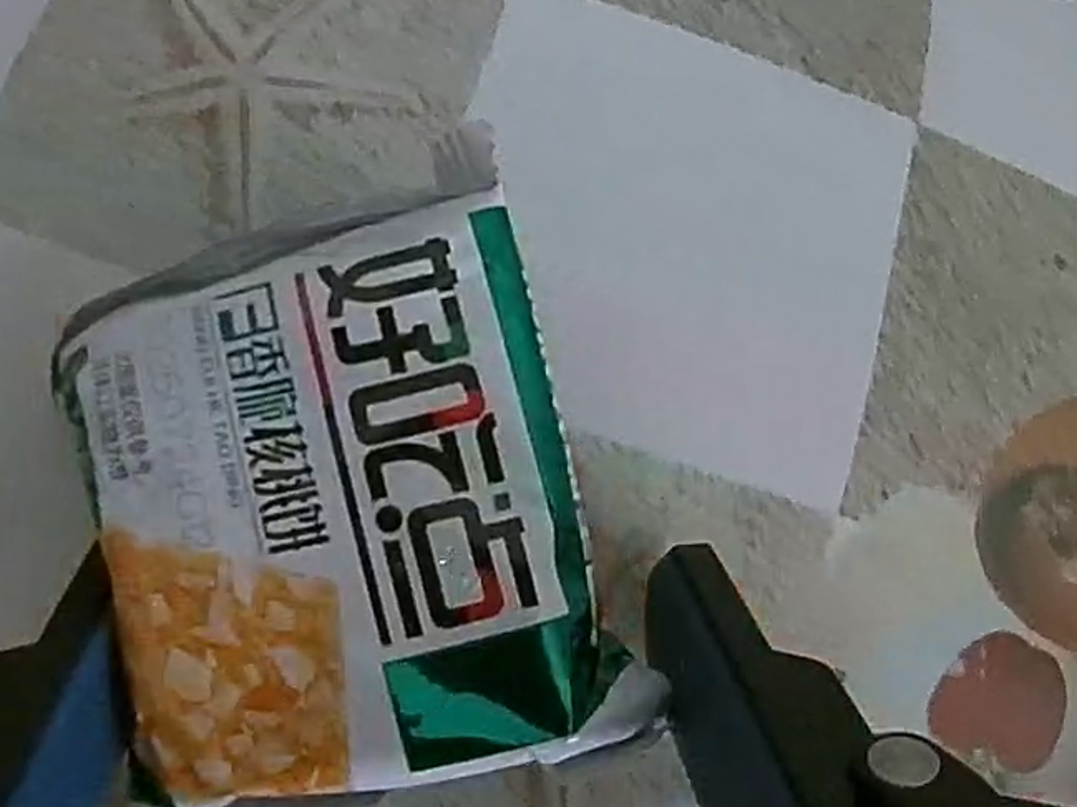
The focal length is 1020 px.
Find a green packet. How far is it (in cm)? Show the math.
Location: (341, 530)
Endpoints: (235, 240), (409, 784)
Apparent size = sqrt((409 - 235)^2 + (784 - 240)^2) = 571 px
Actual size: about 6.0 cm
Depth = focal length * actual size / apparent size = 1020 * 6.0 / 571 = 10.7 cm
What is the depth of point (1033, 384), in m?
0.13
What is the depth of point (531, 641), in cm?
9.6
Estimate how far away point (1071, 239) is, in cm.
13.7
